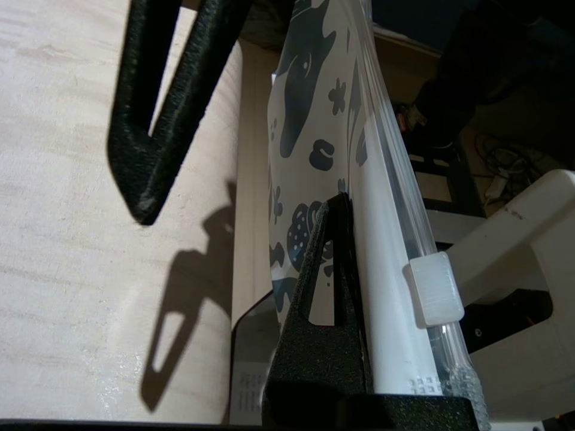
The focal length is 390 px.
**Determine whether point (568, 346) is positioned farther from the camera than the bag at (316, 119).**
yep

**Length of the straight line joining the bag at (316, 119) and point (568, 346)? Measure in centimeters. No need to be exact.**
24 cm

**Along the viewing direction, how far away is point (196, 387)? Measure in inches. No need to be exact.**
7 in

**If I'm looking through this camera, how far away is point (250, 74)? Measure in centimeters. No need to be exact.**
142 cm

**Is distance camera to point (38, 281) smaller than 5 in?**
nope

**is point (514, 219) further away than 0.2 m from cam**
yep

